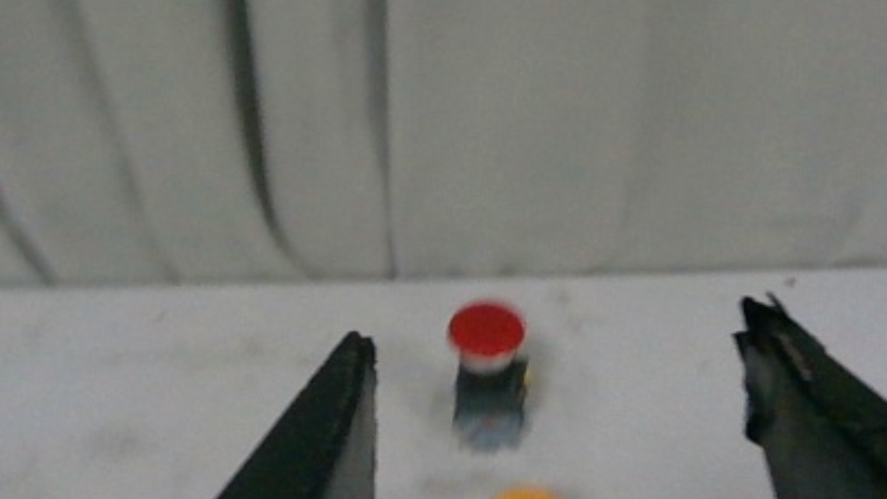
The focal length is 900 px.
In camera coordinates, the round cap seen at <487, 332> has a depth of 17.0 inches.
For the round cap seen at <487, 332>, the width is 1.4 inches.
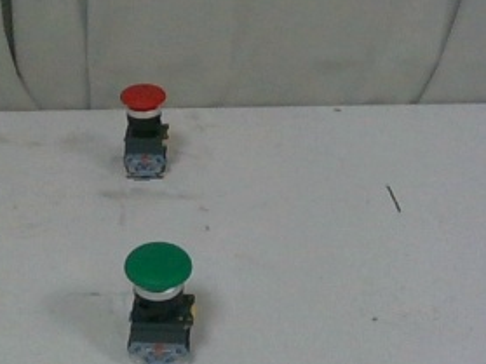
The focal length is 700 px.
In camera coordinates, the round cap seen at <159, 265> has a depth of 15.6 inches.
